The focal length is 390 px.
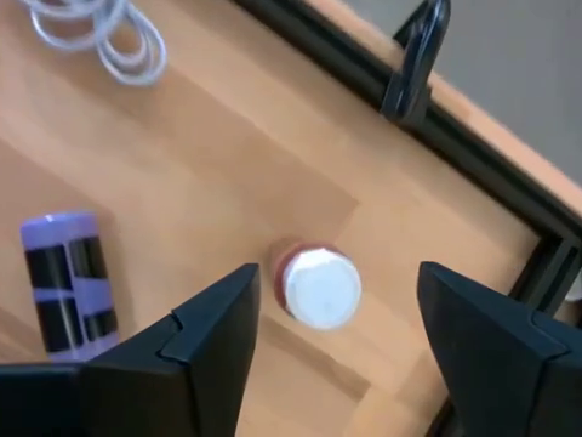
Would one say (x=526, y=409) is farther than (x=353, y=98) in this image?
No

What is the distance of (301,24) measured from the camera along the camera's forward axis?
8.77 inches

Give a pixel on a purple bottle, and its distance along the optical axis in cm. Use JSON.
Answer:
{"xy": [67, 278], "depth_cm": 19.1}

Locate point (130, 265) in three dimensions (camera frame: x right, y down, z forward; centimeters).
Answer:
(-9.0, 2.6, 22.5)

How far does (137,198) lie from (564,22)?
120.5 centimetres

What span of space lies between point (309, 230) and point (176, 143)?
3.60 inches

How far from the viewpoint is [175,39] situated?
0.754ft

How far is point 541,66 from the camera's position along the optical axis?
0.966m

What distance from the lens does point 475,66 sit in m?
0.943

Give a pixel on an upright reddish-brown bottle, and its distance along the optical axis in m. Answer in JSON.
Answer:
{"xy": [315, 288], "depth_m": 0.138}

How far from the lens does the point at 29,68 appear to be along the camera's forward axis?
0.221 metres

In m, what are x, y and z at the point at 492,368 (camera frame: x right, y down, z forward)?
(0.037, 0.027, 0.070)

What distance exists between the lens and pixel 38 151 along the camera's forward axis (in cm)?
22.1

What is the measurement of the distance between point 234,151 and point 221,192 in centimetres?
2.5

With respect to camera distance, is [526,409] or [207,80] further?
[207,80]

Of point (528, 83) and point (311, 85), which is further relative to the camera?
point (528, 83)

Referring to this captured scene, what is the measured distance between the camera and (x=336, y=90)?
0.239 metres

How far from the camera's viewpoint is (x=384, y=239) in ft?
0.790

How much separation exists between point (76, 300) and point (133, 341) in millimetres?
150
